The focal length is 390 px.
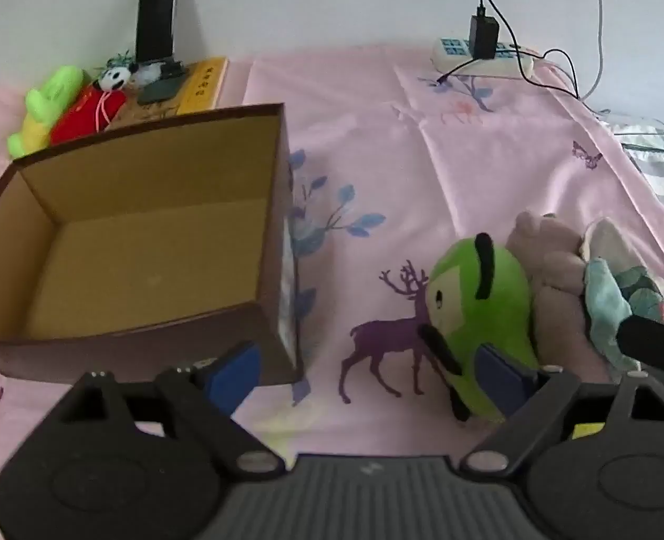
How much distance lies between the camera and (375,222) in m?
0.37

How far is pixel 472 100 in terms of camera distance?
19.48 inches

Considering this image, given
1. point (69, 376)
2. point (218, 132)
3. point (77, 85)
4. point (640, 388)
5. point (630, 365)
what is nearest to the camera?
point (640, 388)

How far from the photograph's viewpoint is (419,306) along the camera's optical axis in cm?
31.1

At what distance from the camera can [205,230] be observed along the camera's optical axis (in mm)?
373

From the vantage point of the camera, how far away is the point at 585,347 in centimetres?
18.5

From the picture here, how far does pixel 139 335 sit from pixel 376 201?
0.875 ft

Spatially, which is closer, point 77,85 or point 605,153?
point 605,153

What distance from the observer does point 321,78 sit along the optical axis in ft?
1.79

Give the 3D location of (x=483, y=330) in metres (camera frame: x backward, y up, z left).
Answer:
(-0.215, -0.036, -0.087)

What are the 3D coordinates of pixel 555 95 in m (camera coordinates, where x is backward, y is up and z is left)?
(-0.501, 0.276, -0.347)

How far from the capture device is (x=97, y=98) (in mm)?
508

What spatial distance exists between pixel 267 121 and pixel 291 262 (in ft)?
0.41

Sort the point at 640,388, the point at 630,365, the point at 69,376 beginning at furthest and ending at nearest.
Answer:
the point at 69,376 > the point at 630,365 > the point at 640,388

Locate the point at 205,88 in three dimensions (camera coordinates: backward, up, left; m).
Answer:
(-0.541, 0.277, 0.203)

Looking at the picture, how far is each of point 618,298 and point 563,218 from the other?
19.9cm

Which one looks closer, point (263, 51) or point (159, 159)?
point (159, 159)

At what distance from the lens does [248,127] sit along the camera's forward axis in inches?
12.70

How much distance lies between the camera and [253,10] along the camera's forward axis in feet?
1.78

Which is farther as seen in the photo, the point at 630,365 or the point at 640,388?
the point at 630,365

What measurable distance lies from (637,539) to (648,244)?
425 millimetres

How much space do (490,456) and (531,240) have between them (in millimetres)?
236

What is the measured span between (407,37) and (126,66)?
19.22 inches
